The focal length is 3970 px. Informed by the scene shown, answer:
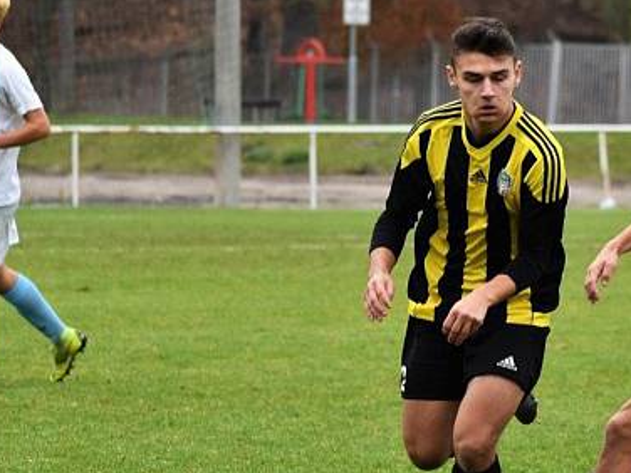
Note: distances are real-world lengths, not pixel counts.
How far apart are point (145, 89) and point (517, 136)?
122 ft

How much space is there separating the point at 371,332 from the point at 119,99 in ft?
80.8

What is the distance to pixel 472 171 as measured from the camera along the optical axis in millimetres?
11861

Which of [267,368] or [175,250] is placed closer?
[267,368]

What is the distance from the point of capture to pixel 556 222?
1192cm

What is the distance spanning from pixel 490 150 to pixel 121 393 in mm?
7508

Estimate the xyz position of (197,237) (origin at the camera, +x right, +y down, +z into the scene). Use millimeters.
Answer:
(-1164, 8, 39101)

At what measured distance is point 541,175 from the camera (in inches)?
462

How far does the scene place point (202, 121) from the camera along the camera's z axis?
49337mm

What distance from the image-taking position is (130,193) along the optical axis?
5524cm

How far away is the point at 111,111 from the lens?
4889cm

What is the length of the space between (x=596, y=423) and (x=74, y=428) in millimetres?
2358

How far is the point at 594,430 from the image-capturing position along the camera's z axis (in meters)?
17.2

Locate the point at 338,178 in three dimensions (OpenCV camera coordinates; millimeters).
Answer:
(360, -919, 63015)

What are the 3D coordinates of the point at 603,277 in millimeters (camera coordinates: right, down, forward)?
(844, 120, 11624)

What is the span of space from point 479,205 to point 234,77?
37125 millimetres

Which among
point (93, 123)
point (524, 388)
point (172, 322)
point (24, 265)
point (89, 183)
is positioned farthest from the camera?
point (89, 183)

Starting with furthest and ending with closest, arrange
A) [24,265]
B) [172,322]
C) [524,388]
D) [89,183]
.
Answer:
[89,183] > [24,265] > [172,322] > [524,388]

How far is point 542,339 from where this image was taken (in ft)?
39.1

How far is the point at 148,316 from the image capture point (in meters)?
25.6

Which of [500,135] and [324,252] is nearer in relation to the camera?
[500,135]

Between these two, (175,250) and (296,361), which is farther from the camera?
(175,250)

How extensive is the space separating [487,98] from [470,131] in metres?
0.36
